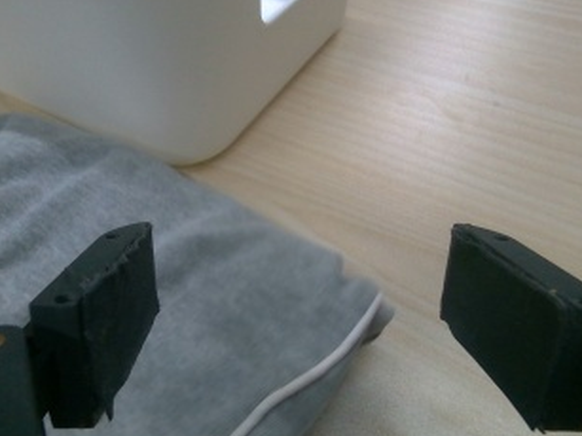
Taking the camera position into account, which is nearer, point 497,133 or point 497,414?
point 497,414

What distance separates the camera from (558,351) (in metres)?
0.07

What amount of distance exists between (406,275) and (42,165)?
6.77 inches

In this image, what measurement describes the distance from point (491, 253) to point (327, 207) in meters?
0.11

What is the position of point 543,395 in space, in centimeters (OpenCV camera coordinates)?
(4.2, 3.0, 7.2)

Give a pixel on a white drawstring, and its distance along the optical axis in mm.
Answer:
(315, 368), 142 mm

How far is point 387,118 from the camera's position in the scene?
0.22 m

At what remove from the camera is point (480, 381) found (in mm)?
146

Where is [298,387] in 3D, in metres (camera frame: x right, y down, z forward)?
(0.002, 0.057, 0.138)

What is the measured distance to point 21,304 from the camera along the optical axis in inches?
5.99

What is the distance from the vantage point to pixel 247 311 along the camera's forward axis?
0.502 ft

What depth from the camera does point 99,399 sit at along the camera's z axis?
2.54 inches

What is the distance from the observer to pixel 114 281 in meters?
0.07

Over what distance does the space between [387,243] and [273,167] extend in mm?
65

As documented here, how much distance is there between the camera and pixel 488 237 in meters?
0.09

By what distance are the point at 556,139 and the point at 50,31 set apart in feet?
0.78

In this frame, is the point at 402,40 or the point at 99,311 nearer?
the point at 99,311

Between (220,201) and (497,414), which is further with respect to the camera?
(220,201)
